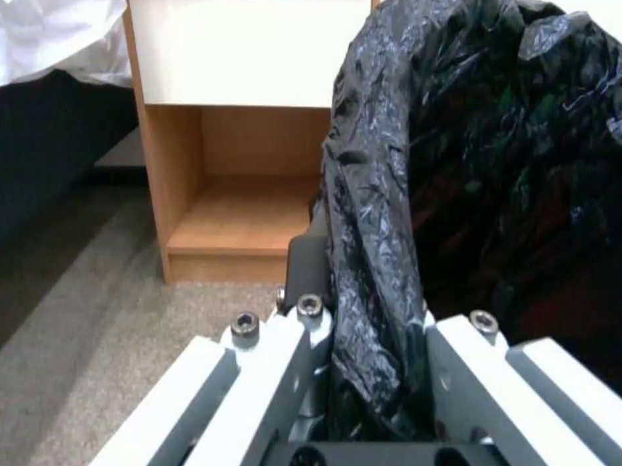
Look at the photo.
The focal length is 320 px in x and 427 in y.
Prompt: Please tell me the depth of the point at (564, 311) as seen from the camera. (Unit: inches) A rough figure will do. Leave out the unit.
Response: 8

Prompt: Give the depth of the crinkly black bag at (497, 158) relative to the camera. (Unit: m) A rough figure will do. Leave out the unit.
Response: 0.18

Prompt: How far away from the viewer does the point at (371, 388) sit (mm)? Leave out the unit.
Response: 86

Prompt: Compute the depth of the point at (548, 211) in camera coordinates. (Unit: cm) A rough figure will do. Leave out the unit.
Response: 19

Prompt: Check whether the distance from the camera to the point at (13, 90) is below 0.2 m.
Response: No

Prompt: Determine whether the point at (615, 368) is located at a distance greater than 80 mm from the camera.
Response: Yes

